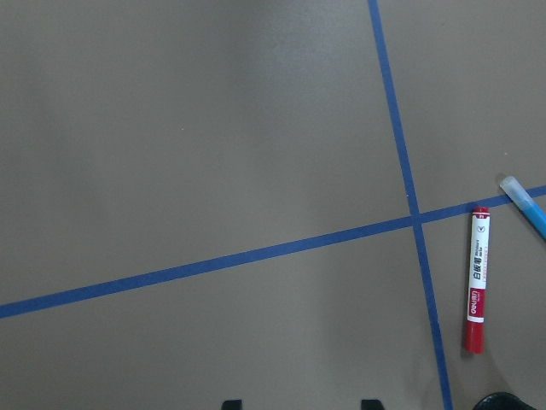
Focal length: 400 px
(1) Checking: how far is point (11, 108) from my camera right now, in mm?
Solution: 311 mm
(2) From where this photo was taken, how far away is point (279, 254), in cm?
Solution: 35.8 cm
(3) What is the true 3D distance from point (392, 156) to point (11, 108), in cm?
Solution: 33.2 cm
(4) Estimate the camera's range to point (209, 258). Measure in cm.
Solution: 34.4 cm
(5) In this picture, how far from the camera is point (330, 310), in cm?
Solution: 36.8 cm
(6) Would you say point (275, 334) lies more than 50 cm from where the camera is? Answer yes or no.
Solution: no
